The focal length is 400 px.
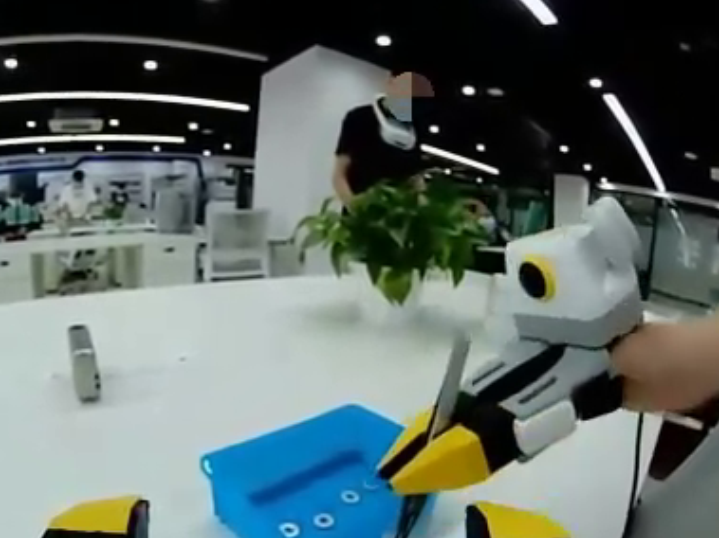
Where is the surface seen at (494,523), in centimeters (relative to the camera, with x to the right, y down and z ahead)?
(3.9, 6.7, 8.8)

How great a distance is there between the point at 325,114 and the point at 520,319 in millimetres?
3159

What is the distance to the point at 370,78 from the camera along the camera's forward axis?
3.310 m

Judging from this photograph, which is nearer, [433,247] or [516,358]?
[516,358]

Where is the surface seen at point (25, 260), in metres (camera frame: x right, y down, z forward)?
(-2.010, -0.112, 1.812)

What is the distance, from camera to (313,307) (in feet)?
3.112

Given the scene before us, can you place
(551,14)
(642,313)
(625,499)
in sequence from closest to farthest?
1. (642,313)
2. (625,499)
3. (551,14)

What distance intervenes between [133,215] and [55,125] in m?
1.807

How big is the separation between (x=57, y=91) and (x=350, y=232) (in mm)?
4726

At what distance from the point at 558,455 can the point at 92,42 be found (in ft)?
14.435

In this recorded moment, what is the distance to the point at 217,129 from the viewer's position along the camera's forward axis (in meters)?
4.998

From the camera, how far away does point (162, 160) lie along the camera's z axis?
476.7cm

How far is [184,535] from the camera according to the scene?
0.224 m

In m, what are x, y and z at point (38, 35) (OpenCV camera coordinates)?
(-2.718, -2.237, 2.240)

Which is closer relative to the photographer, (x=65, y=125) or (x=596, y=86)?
(x=596, y=86)

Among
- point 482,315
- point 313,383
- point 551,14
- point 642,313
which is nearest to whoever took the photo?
point 642,313

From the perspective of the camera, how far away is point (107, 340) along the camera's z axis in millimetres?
590

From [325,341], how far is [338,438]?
35.7 centimetres

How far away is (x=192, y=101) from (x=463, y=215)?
4.928 m

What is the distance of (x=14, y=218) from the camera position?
3.648m

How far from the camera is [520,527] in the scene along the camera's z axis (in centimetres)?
8.3

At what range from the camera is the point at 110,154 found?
4.420 m

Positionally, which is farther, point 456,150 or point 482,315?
point 456,150
